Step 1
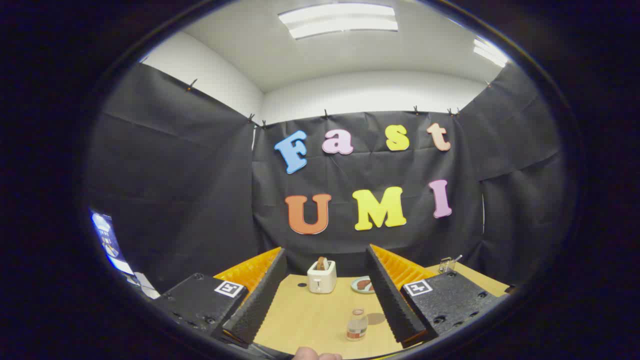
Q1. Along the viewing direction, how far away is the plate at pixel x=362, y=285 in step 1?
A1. I'd estimate 71.3 centimeters.

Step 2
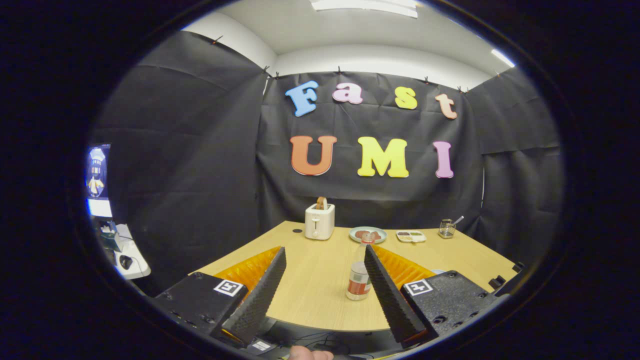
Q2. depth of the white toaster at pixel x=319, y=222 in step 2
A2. About 75.0 centimeters.

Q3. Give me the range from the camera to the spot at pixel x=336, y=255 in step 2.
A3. The spot at pixel x=336, y=255 in step 2 sits about 59.6 centimeters away.

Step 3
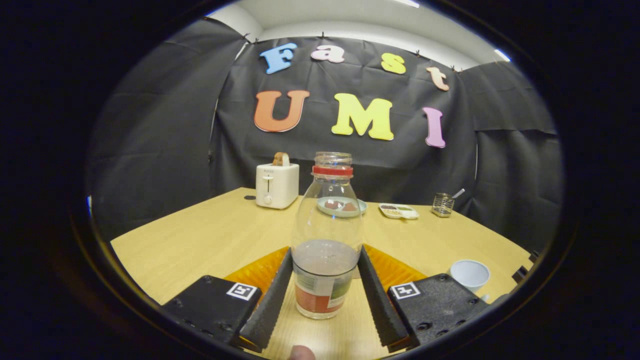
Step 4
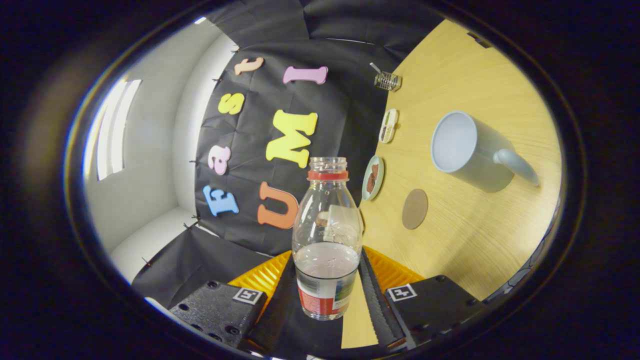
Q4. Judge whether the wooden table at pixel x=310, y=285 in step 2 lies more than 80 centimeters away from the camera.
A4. No.

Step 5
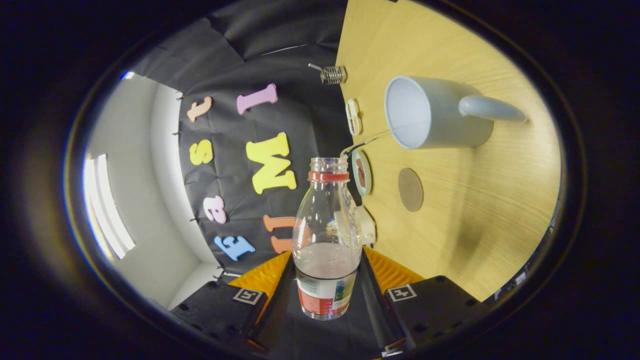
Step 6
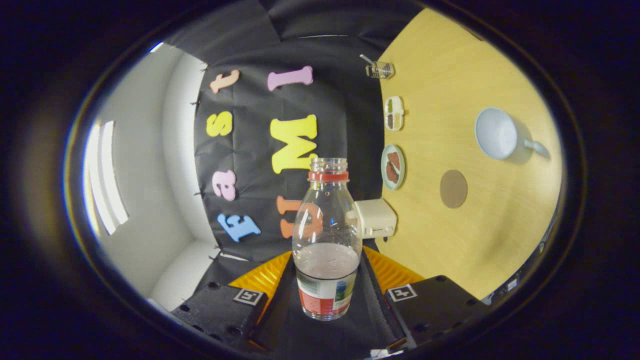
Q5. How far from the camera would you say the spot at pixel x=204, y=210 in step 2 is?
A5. 73.6 centimeters or so.

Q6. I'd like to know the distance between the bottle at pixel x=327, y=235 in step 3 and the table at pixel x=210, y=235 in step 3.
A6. They're about 35.8 centimeters apart.

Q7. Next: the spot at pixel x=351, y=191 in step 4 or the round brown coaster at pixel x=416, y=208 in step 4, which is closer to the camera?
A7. The round brown coaster at pixel x=416, y=208 in step 4 is closer.

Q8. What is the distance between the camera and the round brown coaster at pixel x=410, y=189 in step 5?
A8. The depth is 33.0 centimeters.

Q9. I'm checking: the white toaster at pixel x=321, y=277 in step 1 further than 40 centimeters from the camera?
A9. Yes.

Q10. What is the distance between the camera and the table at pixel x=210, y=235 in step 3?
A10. It's about 31.0 centimeters away.

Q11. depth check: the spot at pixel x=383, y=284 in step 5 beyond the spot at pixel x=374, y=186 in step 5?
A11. No.

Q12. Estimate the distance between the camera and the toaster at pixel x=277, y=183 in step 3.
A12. Somewhere near 54.2 centimeters.

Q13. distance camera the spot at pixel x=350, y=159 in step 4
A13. Around 88.0 centimeters.

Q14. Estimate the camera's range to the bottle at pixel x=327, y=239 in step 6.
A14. The depth is 11.0 centimeters.

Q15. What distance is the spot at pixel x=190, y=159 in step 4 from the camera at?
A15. 117.3 centimeters from the camera.

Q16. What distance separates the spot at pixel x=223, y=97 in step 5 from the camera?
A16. Roughly 86.8 centimeters from the viewpoint.

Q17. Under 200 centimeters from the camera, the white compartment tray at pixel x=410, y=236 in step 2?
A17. Yes.

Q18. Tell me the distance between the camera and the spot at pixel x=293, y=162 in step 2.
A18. It's about 108.2 centimeters away.

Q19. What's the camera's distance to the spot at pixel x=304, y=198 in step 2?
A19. Estimated at 106.2 centimeters.

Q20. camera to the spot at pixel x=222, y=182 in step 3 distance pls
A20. Approximately 81.9 centimeters.

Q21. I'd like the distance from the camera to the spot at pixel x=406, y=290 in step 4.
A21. Maybe 6.4 centimeters.

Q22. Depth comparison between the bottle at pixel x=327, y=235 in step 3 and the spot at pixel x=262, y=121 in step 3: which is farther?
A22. I think the spot at pixel x=262, y=121 in step 3.

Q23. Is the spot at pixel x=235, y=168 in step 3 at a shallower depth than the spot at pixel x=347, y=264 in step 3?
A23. No.

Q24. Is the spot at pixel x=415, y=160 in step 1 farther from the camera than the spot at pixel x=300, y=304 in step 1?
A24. Yes.

